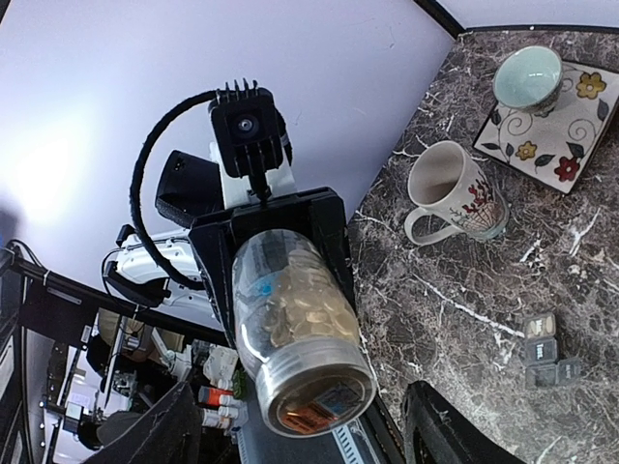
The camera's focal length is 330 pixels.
To line the gripper up with the white mug, it needs to move 18.1 cm right.
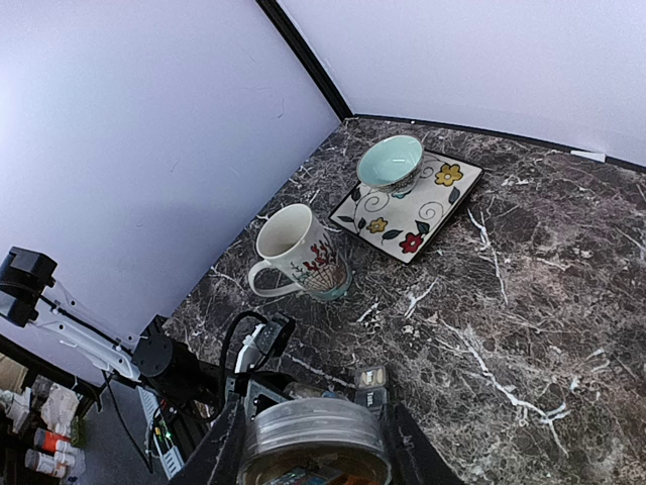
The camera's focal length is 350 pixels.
To line the gripper up with the mug near (310,257), it needs to move 0.6 cm left.
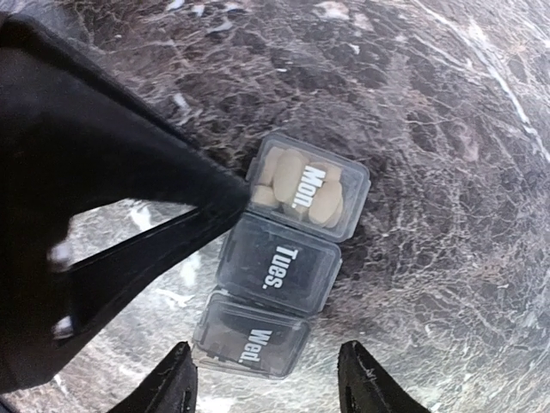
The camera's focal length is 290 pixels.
To line the gripper up with the tan pill near (327,198), it needs to move 2.1 cm right.
